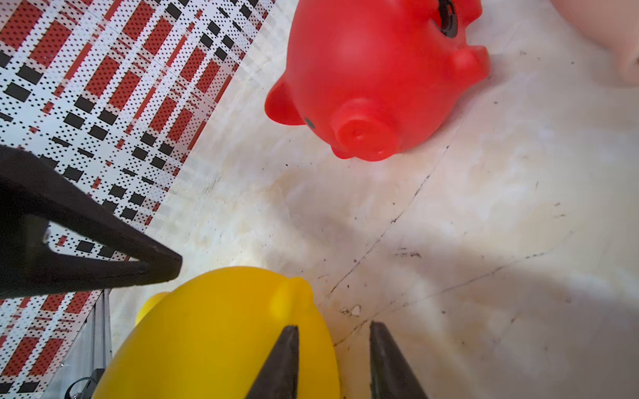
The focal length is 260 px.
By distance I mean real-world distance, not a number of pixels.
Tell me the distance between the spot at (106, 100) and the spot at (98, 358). Approximately 16.1 inches.
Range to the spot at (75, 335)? That's 21.0 inches.
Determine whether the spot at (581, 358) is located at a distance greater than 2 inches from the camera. Yes.
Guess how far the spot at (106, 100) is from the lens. Close to 19.5 inches.
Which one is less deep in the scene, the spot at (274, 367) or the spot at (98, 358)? The spot at (274, 367) is closer.
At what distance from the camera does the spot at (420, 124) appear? Depth: 5.5 inches.
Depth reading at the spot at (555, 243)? Roughly 4.3 inches.
